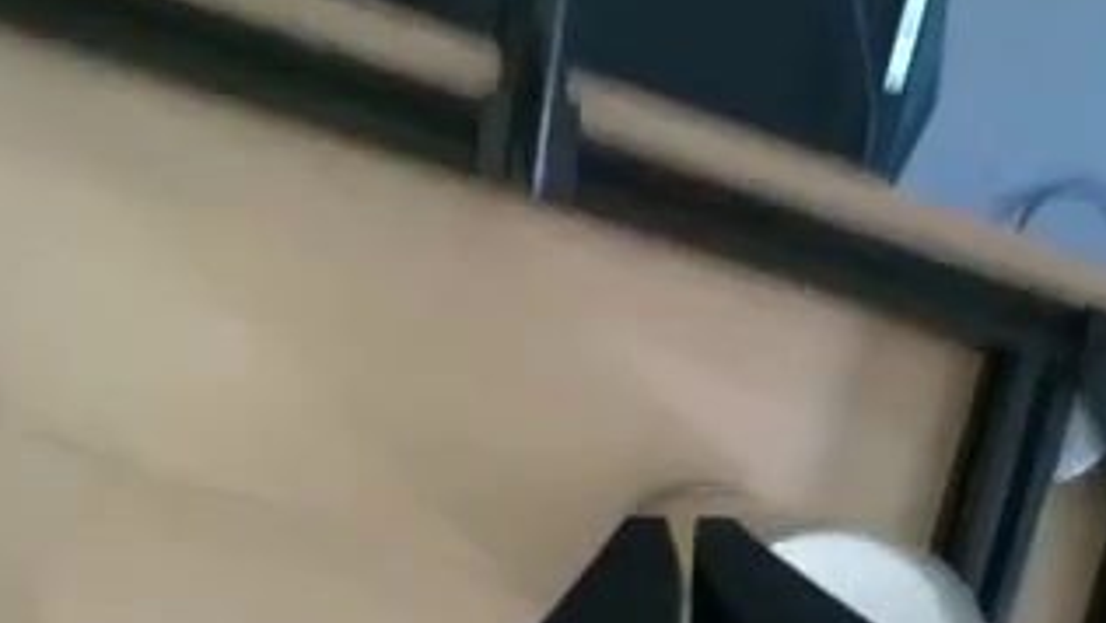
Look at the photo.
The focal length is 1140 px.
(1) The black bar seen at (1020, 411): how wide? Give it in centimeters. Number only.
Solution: 2.5
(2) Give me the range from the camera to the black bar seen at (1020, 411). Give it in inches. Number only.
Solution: 12.8
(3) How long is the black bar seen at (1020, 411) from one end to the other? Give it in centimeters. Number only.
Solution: 6.7
